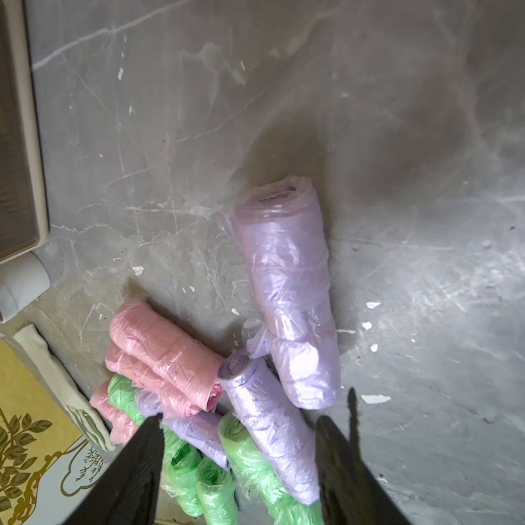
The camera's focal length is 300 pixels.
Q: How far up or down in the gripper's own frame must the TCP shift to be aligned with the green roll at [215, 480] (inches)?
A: 9.4 inches down
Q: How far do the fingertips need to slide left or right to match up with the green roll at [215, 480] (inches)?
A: 0.7 inches left
